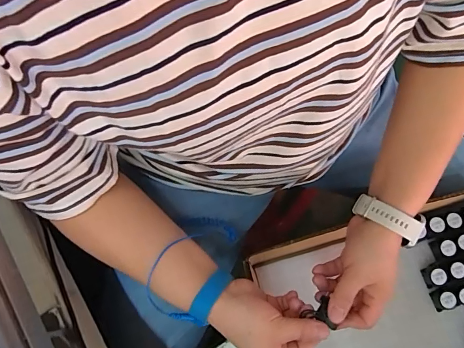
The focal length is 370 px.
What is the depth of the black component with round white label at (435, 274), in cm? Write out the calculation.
Endpoints: (424, 281), (449, 271)
Actual size ≈ 3.6 cm
Size in the image = √((449 − 424)² + (281 − 271)²) = 27 px
Distance = focal length × actual size ÷ size in the image = 370 × 3.6 ÷ 27 = 49.3 cm
